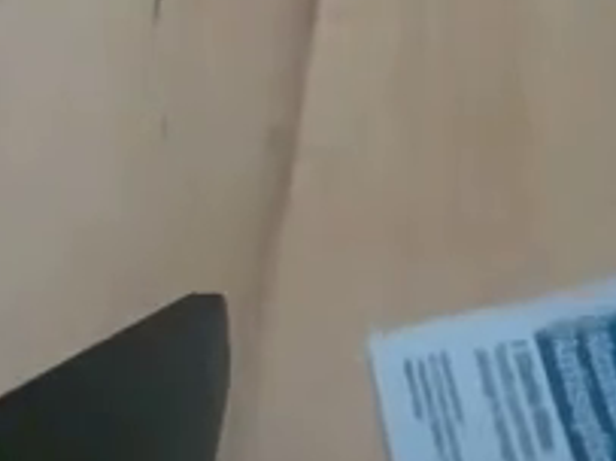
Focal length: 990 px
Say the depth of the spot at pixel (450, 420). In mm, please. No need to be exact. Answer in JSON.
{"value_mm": 144}
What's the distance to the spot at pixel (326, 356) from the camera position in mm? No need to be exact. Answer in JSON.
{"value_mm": 152}
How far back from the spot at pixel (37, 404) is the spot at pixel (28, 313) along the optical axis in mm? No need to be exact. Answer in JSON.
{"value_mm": 84}
